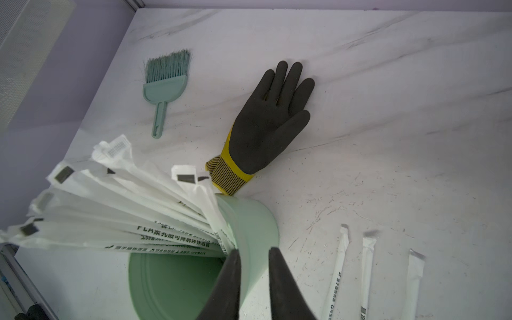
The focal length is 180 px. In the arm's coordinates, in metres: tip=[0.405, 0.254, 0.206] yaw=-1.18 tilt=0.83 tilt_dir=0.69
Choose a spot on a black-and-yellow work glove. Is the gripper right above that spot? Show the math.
Black-and-yellow work glove: pixel (272, 118)
Spot straight below the gripper: (292, 234)
Error right in the image: about -0.019 m
Error up in the image: about 0.165 m
Image right, in the arm's axes = (cos(yaw), sin(yaw)) = (cos(-1.18), sin(-1.18)) = (0.381, -0.925)
Image up, in the arm's axes = (-sin(yaw), cos(yaw)) = (0.925, 0.381)
Move = error right * image right + error up * image up = -0.019 * (0.381, -0.925) + 0.165 * (0.925, 0.381) = (0.145, 0.080) m
New position = tip + move = (0.405, 0.254) + (0.145, 0.080) = (0.550, 0.334) m
Distance to move = sqrt(0.145^2 + 0.080^2) = 0.166 m
Lined up (within 0.02 m)? 0.166 >= 0.02, so no
